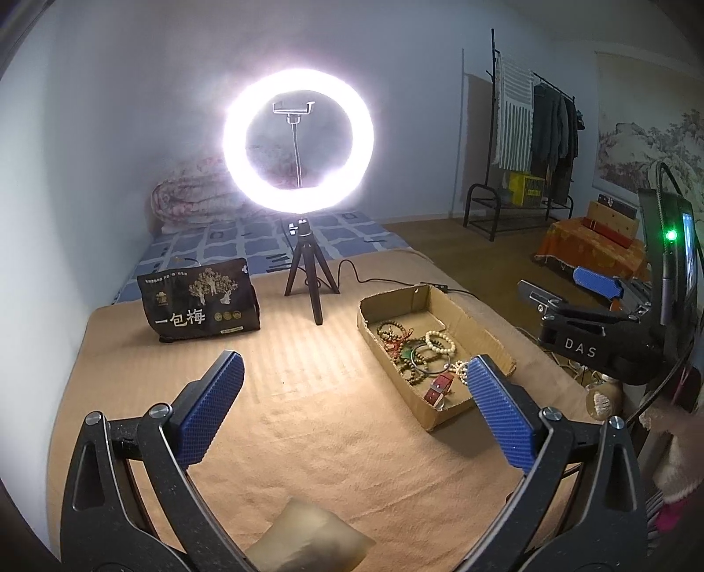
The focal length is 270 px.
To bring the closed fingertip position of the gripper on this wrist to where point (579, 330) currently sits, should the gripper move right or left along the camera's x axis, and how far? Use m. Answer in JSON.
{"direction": "right", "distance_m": 0.130}

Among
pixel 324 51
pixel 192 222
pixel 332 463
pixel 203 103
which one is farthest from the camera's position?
pixel 324 51

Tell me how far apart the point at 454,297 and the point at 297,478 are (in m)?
0.514

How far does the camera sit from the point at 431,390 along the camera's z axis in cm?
32.8

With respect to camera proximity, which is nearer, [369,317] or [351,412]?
[351,412]

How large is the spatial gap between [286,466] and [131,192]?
112.2 cm

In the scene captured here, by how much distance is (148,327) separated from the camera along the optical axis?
48.5 cm

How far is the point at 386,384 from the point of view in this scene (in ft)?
1.329

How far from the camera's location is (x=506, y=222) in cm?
217.7

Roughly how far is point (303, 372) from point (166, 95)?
66.96 inches

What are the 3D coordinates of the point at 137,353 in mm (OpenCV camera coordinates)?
(-445, 156, 414)

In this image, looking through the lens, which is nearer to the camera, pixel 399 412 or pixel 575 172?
pixel 399 412

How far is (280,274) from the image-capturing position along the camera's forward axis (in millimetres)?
707

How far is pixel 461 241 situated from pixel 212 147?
1763 millimetres

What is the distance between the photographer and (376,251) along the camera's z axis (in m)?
0.837

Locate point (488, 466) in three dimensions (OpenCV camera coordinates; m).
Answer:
(0.181, 0.253, 0.264)

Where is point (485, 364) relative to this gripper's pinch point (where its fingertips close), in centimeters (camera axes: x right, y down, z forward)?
(5.5, 0.1, -3.1)

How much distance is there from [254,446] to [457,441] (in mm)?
279

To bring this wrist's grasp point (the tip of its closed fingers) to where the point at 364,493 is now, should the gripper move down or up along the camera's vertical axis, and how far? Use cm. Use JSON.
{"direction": "down", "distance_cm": 22.4}

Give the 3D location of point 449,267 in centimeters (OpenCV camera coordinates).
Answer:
(55.5, -5.7, 149.0)

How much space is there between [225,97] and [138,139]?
0.627 metres

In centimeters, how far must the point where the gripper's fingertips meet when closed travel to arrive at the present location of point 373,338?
29.3

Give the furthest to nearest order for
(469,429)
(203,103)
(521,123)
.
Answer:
1. (521,123)
2. (203,103)
3. (469,429)

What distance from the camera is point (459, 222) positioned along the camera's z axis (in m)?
2.161

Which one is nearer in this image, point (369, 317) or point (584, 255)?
point (369, 317)

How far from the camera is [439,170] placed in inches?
79.68

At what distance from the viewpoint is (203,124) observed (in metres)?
1.227
